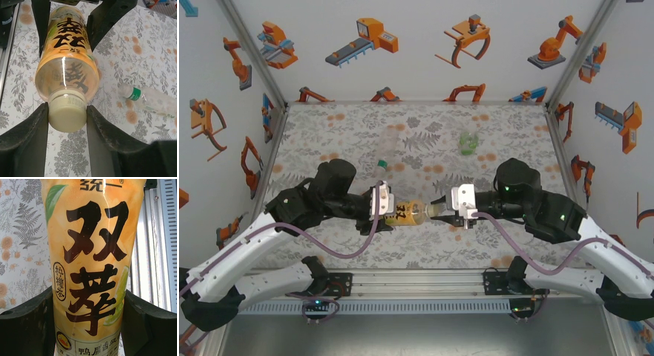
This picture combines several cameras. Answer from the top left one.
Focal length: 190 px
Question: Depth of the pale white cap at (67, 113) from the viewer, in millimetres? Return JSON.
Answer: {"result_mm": 138}

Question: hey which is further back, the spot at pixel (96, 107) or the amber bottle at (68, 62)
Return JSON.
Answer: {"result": "spot at pixel (96, 107)"}

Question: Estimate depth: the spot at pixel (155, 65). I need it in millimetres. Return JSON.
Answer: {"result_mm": 723}

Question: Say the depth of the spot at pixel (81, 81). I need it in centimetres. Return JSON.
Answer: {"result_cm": 16}

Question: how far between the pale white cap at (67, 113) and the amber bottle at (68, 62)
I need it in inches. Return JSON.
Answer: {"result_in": 2}

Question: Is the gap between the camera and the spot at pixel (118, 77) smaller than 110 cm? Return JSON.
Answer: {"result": true}

